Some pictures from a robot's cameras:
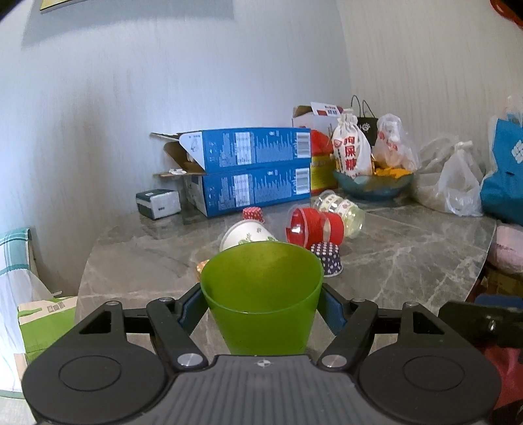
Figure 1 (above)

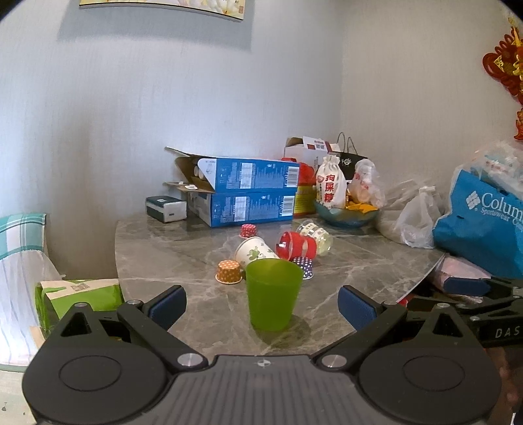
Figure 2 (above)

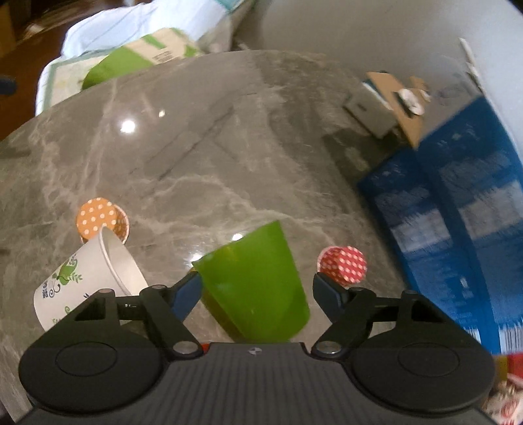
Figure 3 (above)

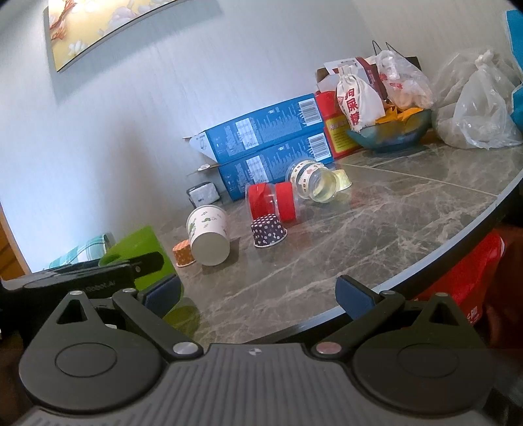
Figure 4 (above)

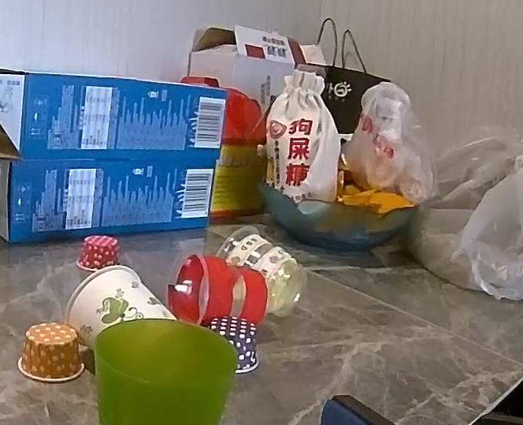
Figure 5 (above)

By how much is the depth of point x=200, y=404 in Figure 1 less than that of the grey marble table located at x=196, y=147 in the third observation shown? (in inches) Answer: 8.3 in
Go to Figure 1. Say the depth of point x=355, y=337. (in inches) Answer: 2.8 in
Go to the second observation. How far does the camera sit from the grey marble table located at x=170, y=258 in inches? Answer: 19.7 in
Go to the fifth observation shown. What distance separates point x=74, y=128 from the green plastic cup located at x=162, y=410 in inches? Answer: 19.1 in
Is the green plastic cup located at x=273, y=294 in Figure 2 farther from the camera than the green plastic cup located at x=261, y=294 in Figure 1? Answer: Yes
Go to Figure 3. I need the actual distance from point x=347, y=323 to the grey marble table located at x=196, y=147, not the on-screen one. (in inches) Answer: 9.2 in
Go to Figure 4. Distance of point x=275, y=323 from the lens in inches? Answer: 7.2 in
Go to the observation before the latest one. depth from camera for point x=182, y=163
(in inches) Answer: 33.7 in
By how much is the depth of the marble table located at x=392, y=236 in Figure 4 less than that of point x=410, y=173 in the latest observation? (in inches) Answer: 24.0 in
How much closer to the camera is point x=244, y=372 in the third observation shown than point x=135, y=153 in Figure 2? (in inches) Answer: 27.2 in
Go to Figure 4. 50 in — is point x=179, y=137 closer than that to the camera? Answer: Yes
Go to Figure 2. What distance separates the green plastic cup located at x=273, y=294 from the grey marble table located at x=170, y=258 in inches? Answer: 11.8 in
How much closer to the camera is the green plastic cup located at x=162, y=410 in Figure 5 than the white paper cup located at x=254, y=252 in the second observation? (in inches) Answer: 6.4 in
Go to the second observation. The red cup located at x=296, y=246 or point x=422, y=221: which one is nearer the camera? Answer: The red cup located at x=296, y=246
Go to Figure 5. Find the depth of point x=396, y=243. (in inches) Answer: 34.9 in
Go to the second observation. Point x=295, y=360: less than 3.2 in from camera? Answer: Yes
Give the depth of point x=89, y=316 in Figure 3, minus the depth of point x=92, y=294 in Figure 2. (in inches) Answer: -14.7 in
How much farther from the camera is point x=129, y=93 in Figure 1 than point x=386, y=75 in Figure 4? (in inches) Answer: 5.6 in
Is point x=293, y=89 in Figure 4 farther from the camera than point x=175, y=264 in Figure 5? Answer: Yes
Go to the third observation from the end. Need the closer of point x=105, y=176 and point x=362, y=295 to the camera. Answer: Point x=362, y=295
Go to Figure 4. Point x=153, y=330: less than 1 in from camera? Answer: No
